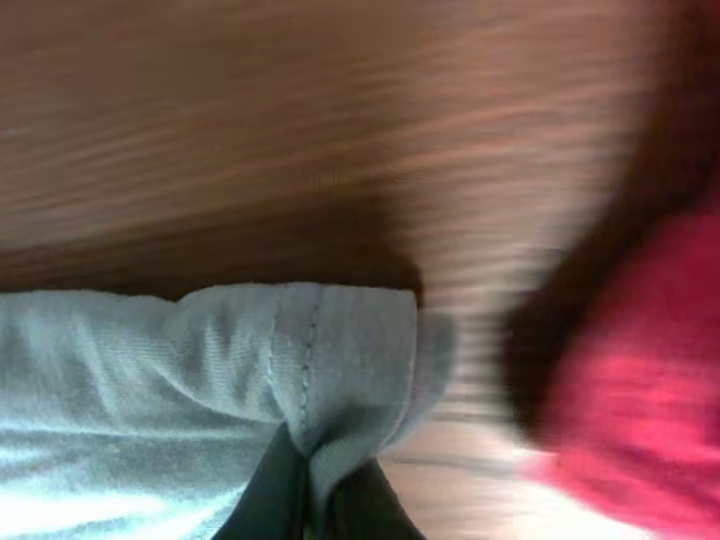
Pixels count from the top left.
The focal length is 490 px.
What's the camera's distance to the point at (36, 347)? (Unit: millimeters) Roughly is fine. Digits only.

90

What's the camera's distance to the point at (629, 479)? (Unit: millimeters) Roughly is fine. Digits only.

77

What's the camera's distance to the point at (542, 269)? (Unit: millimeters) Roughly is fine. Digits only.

86

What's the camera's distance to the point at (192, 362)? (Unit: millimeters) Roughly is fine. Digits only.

87

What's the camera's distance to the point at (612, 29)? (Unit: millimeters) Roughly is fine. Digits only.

75

